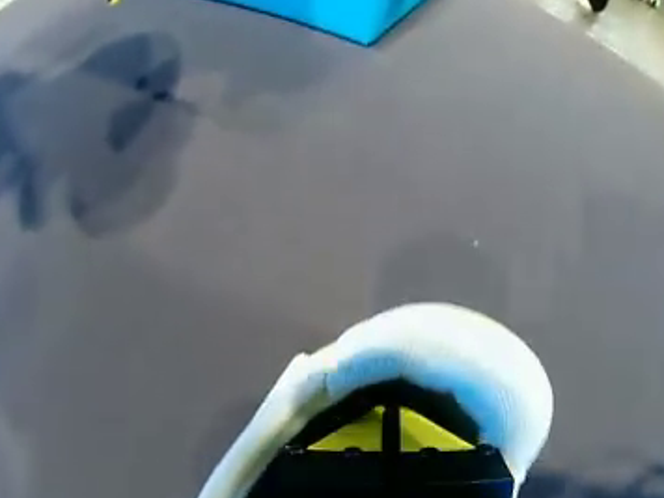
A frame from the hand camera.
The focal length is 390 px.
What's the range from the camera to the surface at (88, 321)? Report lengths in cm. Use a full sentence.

Along the camera's viewing axis, the surface at (88, 321) is 17 cm out.

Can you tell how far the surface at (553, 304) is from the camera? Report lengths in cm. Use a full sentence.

In camera coordinates, the surface at (553, 304) has a depth of 20 cm.

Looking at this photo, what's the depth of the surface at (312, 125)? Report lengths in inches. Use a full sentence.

In camera coordinates, the surface at (312, 125) has a depth of 10 in.

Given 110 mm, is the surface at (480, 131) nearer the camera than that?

No.

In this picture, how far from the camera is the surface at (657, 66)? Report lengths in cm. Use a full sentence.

The range from the camera to the surface at (657, 66) is 247 cm.

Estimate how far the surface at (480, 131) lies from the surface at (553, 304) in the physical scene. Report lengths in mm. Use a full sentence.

The Euclidean distance from the surface at (553, 304) to the surface at (480, 131) measures 140 mm.

